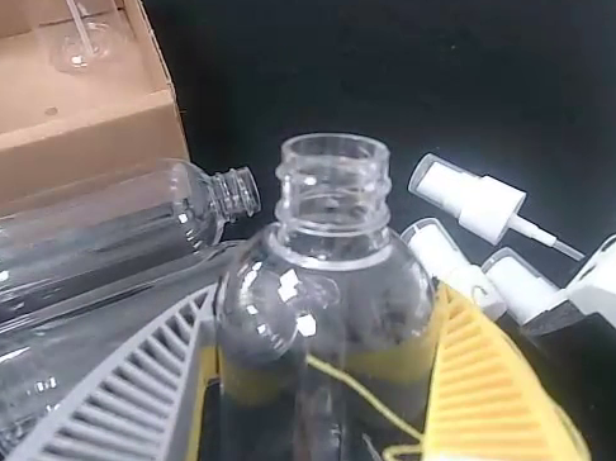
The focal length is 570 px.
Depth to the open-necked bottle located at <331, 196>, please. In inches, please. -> Roughly 4.1 inches.
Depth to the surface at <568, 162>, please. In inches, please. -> Roughly 10.1 inches.
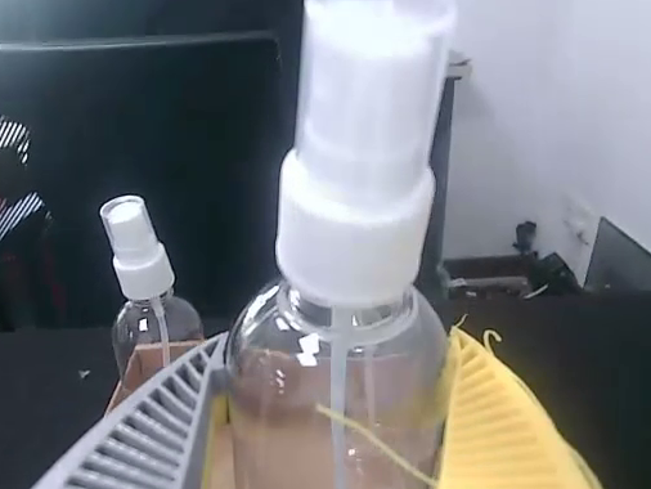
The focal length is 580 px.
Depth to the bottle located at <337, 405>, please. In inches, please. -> Roughly 4.0 inches.
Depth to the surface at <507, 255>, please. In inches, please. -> Roughly 72.9 inches.
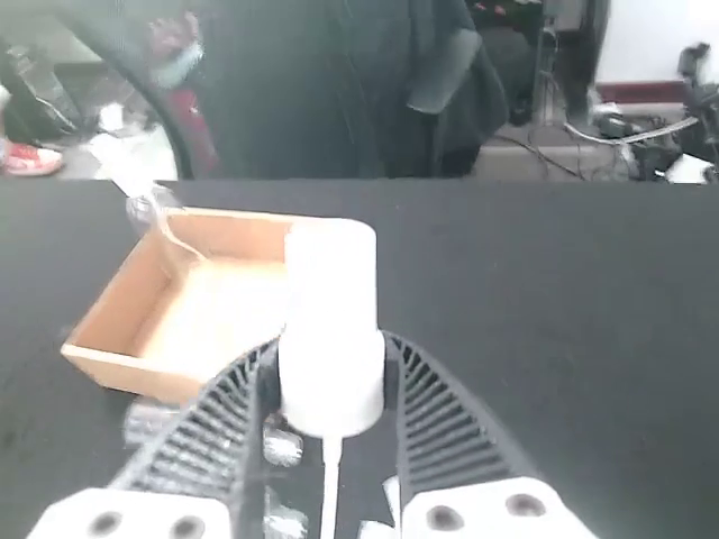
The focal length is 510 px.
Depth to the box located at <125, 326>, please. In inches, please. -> Roughly 15.1 inches.
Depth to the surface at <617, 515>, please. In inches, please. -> Roughly 10.5 inches.
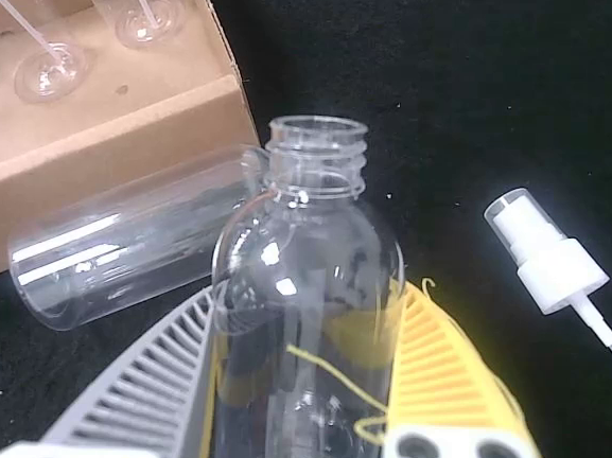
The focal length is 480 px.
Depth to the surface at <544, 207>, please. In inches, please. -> Roughly 7.6 inches.
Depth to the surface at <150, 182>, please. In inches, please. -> Roughly 6.3 inches.
